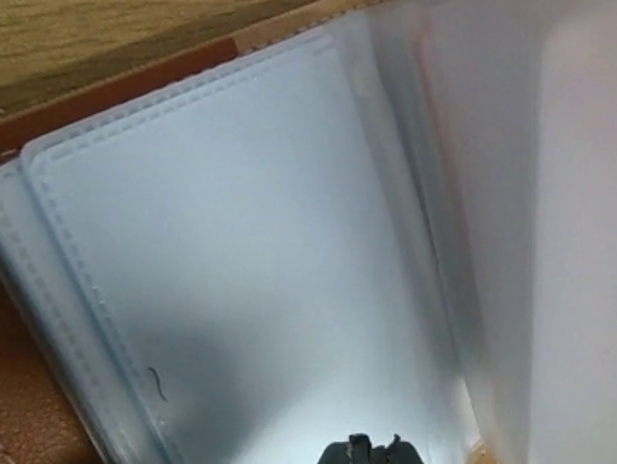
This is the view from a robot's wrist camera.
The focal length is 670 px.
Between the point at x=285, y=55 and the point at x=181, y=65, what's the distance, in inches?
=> 0.7 in
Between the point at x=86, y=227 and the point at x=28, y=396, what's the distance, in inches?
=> 1.0 in
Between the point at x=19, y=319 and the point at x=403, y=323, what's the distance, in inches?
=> 2.6 in
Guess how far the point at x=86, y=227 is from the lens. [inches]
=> 3.6 in
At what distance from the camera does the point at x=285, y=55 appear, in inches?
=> 4.3 in
